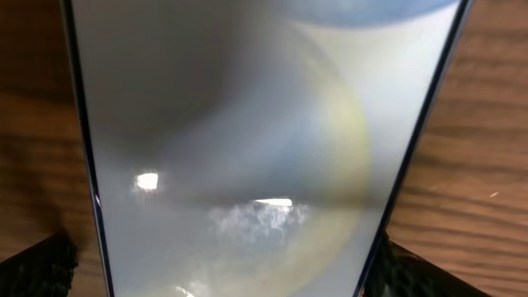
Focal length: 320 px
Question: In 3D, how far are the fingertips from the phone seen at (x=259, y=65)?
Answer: Estimated at 5.6 centimetres.

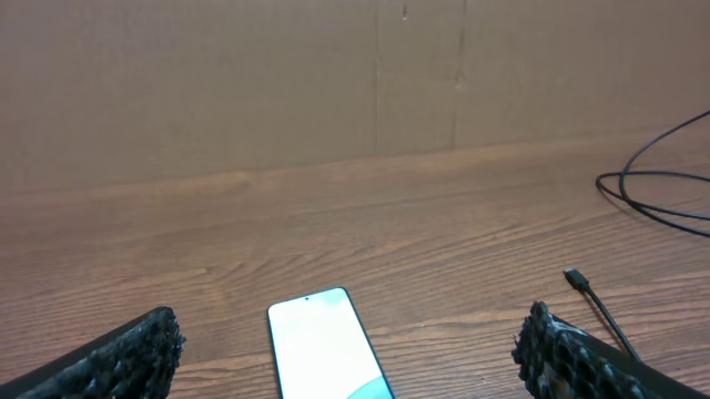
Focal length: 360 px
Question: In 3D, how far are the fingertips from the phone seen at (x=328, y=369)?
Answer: Estimated at 20.0 centimetres.

